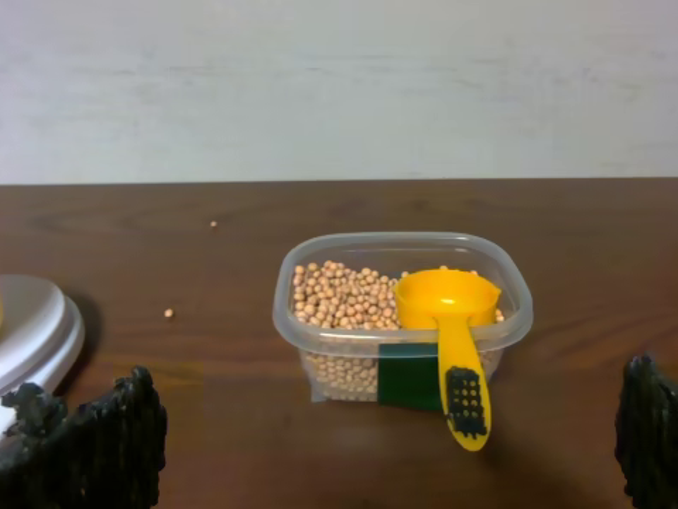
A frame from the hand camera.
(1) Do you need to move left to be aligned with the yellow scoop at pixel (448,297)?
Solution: no
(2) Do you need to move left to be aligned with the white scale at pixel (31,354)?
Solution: yes
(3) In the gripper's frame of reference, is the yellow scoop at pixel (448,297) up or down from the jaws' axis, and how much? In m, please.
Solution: It's 0.089m down.
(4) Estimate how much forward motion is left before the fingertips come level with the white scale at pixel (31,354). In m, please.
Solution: The white scale at pixel (31,354) is 0.165m ahead.
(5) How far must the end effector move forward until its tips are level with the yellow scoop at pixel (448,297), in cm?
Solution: Looks like 20.3cm.
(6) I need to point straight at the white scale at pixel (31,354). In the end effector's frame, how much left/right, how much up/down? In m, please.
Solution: Move 0.225m left and 0.110m down.
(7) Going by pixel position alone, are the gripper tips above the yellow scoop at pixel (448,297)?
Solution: No.
